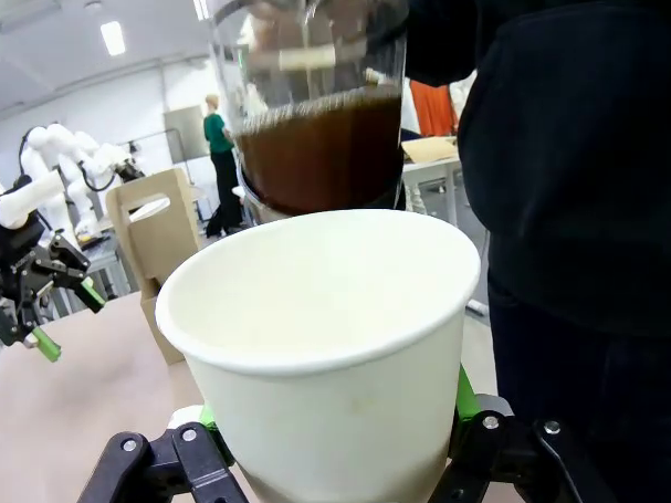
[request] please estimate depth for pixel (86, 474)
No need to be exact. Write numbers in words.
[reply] two hundred eighty-eight millimetres
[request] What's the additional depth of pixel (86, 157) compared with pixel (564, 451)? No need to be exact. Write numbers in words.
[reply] one thousand seven hundred eighty-five millimetres
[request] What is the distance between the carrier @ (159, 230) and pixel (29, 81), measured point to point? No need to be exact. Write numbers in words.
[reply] five thousand one hundred fifty-three millimetres
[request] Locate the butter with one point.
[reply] not in view
